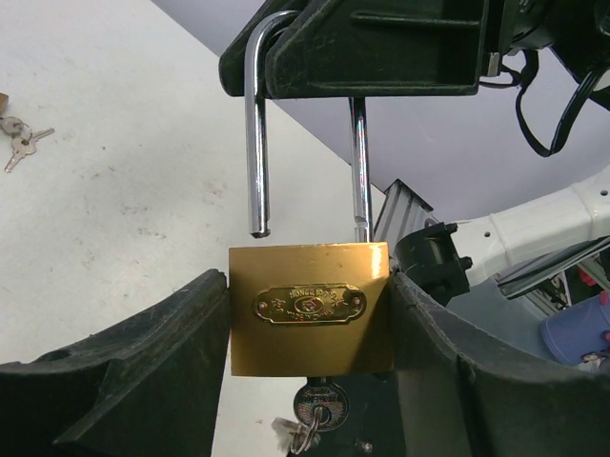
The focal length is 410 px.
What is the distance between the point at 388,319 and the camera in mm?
136

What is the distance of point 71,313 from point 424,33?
0.35m

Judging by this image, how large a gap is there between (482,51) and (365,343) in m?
0.11

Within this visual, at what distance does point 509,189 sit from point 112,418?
0.76 m

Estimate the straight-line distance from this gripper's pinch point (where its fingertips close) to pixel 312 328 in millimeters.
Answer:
20

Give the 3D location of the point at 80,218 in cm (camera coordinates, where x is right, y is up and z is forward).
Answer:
(-21.6, 1.0, 40.5)

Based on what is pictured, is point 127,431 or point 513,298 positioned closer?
point 127,431

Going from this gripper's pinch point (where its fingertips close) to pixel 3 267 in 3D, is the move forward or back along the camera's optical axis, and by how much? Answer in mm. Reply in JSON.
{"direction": "forward", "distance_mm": 196}

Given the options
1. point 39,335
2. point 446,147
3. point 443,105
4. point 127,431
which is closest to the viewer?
point 127,431

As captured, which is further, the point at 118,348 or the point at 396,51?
the point at 396,51

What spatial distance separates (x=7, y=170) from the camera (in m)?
0.39

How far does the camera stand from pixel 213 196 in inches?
20.26

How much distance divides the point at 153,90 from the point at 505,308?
69.4 centimetres

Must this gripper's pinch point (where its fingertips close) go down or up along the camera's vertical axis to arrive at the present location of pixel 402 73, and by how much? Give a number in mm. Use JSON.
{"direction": "up", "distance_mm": 74}

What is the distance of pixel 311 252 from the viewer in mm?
137

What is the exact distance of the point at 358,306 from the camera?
13.5cm

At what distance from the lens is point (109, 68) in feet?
1.77

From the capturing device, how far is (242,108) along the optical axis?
0.65 meters

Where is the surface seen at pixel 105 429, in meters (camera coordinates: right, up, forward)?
(-0.031, -0.031, 0.063)

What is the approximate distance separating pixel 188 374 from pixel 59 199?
14.81 inches

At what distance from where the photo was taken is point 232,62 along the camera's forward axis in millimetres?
145

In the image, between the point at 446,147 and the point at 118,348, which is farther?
the point at 446,147

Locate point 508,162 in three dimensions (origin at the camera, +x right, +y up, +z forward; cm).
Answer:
(34.5, 11.2, 68.2)

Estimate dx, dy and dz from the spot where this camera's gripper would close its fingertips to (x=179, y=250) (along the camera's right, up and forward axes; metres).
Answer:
(-0.134, -0.005, 0.296)

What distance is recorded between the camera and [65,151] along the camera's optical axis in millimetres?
438

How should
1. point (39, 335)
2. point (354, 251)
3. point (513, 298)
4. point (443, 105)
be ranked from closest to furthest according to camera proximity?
point (354, 251)
point (39, 335)
point (443, 105)
point (513, 298)

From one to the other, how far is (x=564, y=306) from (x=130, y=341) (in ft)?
3.50
